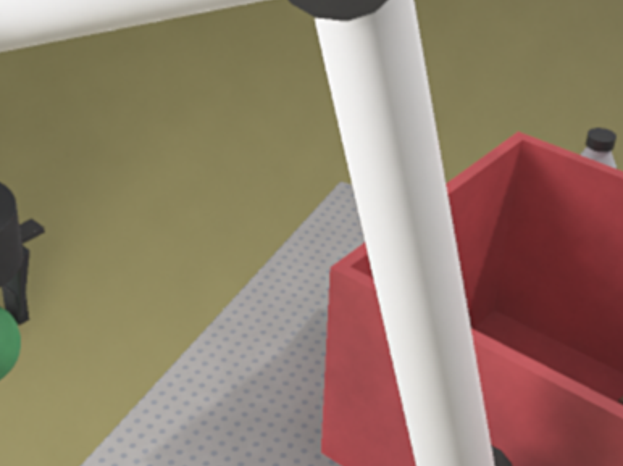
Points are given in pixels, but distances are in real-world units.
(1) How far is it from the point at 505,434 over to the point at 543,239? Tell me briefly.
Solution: Straight line: 31.6 centimeters.
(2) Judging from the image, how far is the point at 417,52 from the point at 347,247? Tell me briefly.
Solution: Just about 70.9 centimeters.
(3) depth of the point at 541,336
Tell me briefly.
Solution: Somewhere near 113.7 centimeters.
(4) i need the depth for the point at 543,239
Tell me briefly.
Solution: The depth is 108.3 centimeters.
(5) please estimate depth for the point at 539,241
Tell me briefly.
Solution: Maybe 108.7 centimeters.
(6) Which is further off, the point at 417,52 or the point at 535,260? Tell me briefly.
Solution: the point at 535,260
